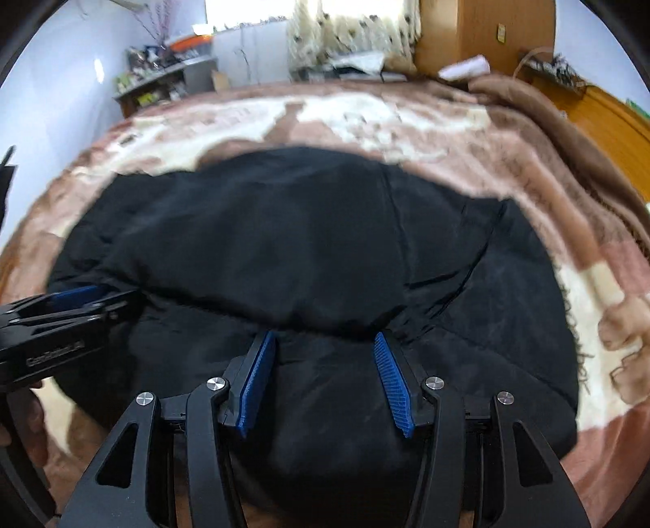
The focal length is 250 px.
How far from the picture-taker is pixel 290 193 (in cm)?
14.8

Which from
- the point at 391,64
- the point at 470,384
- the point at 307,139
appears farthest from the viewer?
the point at 391,64

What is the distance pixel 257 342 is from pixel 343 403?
1.73 inches

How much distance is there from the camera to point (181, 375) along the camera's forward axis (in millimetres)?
102

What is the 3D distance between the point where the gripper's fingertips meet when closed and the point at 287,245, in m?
0.056

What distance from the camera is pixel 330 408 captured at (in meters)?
0.092

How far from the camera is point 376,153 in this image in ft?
1.314

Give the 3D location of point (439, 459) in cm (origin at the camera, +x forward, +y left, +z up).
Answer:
(4.3, -2.8, -4.5)

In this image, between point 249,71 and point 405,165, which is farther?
point 249,71

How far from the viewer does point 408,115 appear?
1.843ft

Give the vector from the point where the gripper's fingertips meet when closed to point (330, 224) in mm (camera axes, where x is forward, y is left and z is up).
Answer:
(13, -2, 64)

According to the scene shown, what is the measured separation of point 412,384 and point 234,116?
2.548ft

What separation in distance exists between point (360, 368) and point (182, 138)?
714 mm

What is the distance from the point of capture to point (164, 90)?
121.1cm

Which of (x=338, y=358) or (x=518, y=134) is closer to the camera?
(x=338, y=358)

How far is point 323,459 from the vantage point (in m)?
0.075

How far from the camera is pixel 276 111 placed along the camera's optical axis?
0.593 m

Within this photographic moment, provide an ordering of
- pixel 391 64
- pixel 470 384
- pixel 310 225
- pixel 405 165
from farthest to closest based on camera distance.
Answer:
pixel 391 64, pixel 405 165, pixel 310 225, pixel 470 384

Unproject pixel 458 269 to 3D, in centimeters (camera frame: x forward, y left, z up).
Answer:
(13.7, -8.1, 0.2)

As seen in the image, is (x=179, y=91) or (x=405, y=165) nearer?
(x=405, y=165)

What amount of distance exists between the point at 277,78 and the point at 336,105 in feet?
4.447

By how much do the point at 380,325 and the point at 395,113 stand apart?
25.91 inches

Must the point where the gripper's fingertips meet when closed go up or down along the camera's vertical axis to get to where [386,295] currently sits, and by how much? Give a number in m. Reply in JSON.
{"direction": "up", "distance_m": 0.025}

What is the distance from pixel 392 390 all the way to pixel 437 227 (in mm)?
108

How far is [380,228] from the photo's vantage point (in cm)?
14.3

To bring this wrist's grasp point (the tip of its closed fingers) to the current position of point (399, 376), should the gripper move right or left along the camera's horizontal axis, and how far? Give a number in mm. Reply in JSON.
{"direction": "right", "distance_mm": 25}

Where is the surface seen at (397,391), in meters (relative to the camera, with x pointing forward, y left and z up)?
(0.078, -0.025, -0.041)
